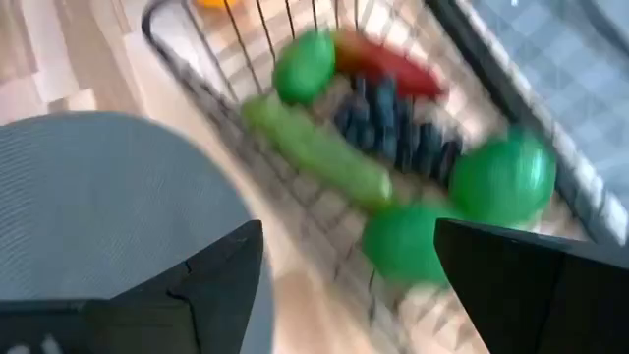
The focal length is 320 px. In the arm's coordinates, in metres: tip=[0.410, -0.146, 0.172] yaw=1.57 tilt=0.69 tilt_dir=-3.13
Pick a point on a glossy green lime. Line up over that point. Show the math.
Glossy green lime: at (305, 65)
Where the gripper would land: (335, 263)
Offset right in the image ≈ -0.025 m
Offset up in the image ≈ 0.162 m
Image right, in the arm's axes = (cos(yaw), sin(yaw)) = (cos(1.57), sin(1.57)) = (0.001, 1.000)
Image up, in the arm's axes = (-sin(yaw), cos(yaw)) = (-1.000, 0.001)
Move = offset right × image right + offset up × image up = -0.025 × (0.001, 1.000) + 0.162 × (-1.000, 0.001) = (-0.162, -0.025) m
New position = tip + move = (0.410, -0.146) + (-0.162, -0.025) = (0.248, -0.171) m
Length of the move = √((-0.162)² + (-0.025)²) = 0.164 m
Already lined up (within 0.02 m)? 0.164 ≥ 0.02, so no
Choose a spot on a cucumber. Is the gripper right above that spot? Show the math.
Cucumber: at (311, 147)
Where the gripper would land: (335, 263)
Offset right in the image ≈ -0.020 m
Offset up in the image ≈ 0.091 m
Image right, in the arm's axes = (cos(yaw), sin(yaw)) = (cos(1.57), sin(1.57)) = (0.001, 1.000)
Image up, in the arm's axes = (-sin(yaw), cos(yaw)) = (-1.000, 0.001)
Move = offset right × image right + offset up × image up = -0.020 × (0.001, 1.000) + 0.091 × (-1.000, 0.001) = (-0.091, -0.020) m
New position = tip + move = (0.410, -0.146) + (-0.091, -0.020) = (0.319, -0.166) m
Length of the move = √((-0.091)² + (-0.020)²) = 0.093 m
Lined up (within 0.02 m)? 0.093 ≥ 0.02, so no
